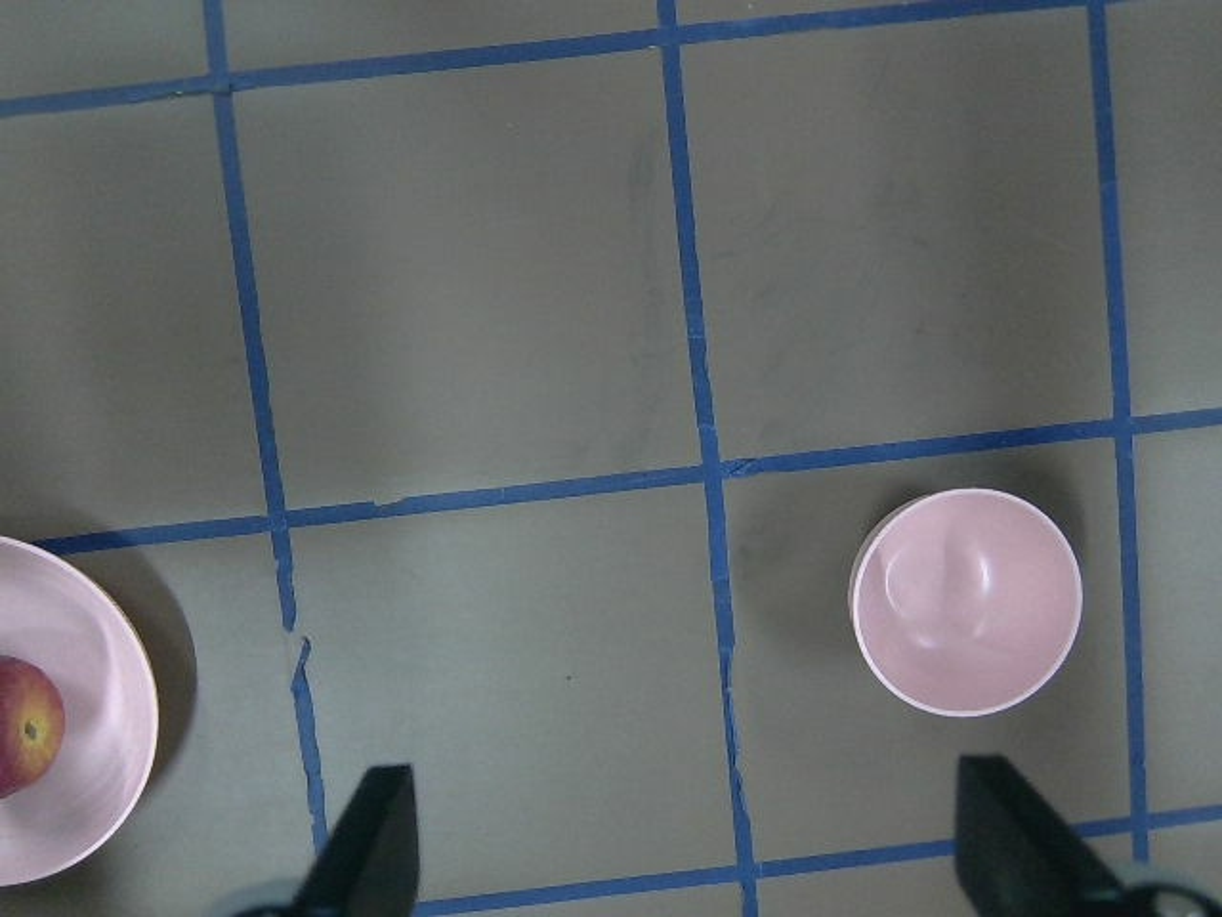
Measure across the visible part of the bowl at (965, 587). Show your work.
True size ≈ 12.0 cm
Edge pixels: (966, 490), (966, 715)
Size in pixels = 715 − 490 = 225 px
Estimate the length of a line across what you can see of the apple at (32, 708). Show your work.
True size ≈ 5.9 cm
Edge pixels: (32, 665), (32, 782)
Size in pixels = 782 − 665 = 117 px
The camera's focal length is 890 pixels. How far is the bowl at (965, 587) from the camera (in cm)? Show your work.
Depth = focal length × true size / size in pixels = 890 × 12.0 / 225 = 47.5 cm
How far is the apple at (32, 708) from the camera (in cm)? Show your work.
Depth = focal length × true size / size in pixels = 890 × 5.9 / 117 = 44.9 cm
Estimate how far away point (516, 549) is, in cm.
50.3
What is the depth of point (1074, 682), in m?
0.519
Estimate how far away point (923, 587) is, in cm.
50.9
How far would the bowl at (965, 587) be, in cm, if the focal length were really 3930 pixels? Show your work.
Depth = focal length × true size / size in pixels = 3930 × 12.0 / 225 = 209.6 cm
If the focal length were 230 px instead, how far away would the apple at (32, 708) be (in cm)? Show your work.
Depth = focal length × true size / size in pixels = 230 × 5.9 / 117 = 11.6 cm
